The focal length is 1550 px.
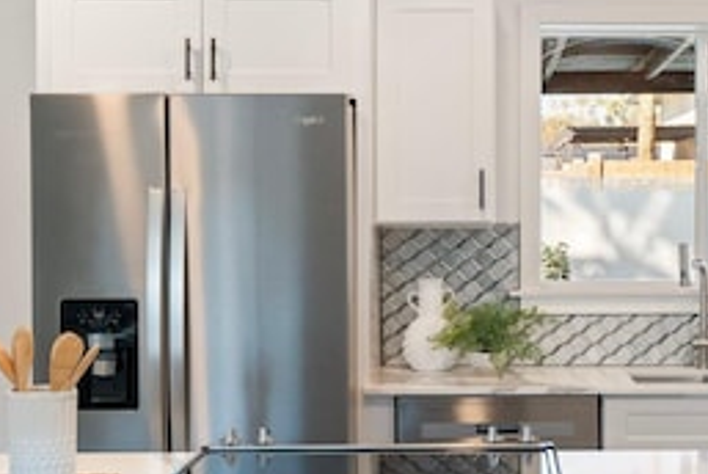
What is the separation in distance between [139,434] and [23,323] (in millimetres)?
1110

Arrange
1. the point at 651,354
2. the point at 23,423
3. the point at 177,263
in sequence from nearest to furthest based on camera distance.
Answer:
the point at 23,423 → the point at 177,263 → the point at 651,354

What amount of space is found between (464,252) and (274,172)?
1080mm

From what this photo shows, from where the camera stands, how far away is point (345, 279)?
178 inches

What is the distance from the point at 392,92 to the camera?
16.4 ft

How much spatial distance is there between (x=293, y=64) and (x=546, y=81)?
1051 millimetres

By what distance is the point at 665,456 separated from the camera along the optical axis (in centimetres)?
331

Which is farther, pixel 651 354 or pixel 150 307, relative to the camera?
pixel 651 354

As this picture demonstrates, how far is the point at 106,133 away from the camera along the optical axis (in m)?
4.57

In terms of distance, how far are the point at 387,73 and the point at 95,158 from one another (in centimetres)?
101

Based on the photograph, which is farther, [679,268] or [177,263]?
[679,268]

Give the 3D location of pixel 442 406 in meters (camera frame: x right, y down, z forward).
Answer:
(0.27, 0.52, 4.78)

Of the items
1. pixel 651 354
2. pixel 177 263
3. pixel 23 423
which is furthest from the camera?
pixel 651 354

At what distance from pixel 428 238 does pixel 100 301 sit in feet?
4.27

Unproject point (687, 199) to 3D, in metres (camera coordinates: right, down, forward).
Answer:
(1.20, -0.13, 5.49)

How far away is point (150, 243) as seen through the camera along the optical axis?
4.53 m

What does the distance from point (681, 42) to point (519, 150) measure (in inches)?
28.7

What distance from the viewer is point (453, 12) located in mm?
4983

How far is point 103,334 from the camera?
4.56m

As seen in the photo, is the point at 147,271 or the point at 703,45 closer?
the point at 147,271

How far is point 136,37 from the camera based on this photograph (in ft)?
16.3

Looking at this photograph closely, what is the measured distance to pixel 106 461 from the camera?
3378mm

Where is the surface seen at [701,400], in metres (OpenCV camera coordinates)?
(1.07, 0.51, 4.70)
